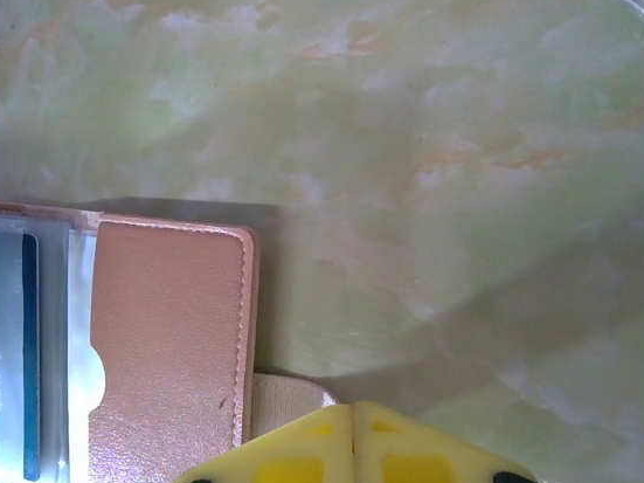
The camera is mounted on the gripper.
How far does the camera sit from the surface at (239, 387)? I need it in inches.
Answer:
4.9 inches
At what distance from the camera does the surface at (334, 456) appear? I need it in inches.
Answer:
2.7 inches
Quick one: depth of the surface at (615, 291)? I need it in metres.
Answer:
0.096 metres
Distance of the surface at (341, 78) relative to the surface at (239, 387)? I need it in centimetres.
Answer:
8.7 centimetres
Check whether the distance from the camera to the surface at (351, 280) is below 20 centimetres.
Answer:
yes
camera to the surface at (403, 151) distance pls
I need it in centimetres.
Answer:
11.4 centimetres
